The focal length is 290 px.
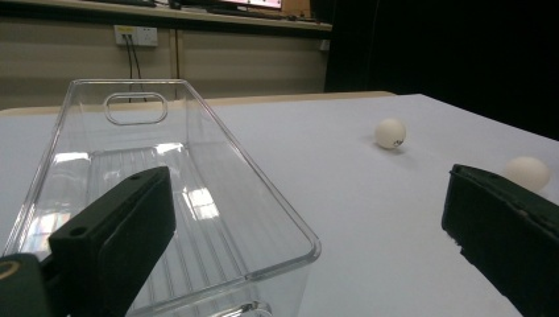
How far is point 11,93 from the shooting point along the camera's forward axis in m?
1.180

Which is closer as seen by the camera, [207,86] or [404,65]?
[404,65]

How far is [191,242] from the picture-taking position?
7.99 inches

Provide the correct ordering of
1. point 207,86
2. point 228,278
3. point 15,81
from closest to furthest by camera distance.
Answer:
point 228,278, point 15,81, point 207,86

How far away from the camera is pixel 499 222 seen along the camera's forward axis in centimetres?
6.5

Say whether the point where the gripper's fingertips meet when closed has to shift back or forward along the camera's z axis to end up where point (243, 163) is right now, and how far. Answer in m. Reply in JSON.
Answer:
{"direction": "forward", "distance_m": 0.065}

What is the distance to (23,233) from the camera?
0.109m

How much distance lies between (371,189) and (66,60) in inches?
56.69

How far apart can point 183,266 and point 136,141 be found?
7.22 inches

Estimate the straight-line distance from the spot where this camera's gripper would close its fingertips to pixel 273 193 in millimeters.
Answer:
35

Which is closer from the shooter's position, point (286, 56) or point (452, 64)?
point (452, 64)

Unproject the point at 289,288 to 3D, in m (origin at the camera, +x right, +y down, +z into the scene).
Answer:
(0.004, 0.051, 0.113)

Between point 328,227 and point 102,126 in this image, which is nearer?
point 328,227

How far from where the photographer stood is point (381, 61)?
1.388m

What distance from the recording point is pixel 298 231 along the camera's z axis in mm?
126

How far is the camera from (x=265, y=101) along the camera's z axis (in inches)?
22.72

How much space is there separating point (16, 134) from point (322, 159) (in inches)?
13.18

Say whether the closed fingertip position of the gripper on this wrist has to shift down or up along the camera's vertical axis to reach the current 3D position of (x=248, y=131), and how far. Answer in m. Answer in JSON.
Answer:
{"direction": "up", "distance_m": 0.044}

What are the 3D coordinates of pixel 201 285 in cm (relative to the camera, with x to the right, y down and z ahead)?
(-4.8, 7.7, 17.3)

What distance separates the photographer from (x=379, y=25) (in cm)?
138.7

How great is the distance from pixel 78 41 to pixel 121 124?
123.4cm

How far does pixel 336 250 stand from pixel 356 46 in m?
1.422

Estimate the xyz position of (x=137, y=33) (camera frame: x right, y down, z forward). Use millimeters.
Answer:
(-635, -559, 1272)

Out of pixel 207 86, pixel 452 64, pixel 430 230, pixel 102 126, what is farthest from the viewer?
pixel 207 86

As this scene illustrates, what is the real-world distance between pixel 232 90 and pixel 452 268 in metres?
1.575

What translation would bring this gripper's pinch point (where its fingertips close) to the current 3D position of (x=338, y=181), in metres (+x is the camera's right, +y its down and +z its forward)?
(0.051, 0.016, 0.185)

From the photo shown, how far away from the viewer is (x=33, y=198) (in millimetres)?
121
